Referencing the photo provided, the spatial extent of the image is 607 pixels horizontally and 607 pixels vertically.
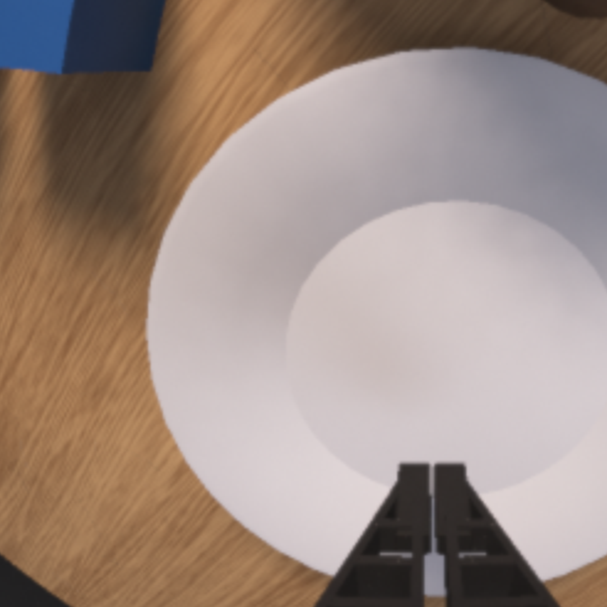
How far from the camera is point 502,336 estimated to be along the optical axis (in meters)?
0.142

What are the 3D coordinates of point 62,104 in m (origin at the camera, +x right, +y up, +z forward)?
(-0.074, 0.058, 0.147)

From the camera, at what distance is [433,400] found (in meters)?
0.154

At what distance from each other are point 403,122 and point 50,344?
14.0 cm

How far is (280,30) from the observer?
0.128 meters

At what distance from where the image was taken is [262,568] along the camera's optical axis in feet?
0.670

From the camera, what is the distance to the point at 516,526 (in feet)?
0.522

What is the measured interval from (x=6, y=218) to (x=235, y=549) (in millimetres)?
147

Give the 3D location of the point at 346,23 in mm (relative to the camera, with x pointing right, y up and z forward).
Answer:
(8, 69, 124)

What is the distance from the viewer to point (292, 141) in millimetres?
123

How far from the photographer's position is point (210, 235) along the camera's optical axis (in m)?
0.137

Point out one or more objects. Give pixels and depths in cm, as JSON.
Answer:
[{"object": "plate", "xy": [450, 307], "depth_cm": 14.2}]

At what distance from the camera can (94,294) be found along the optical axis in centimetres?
16.9
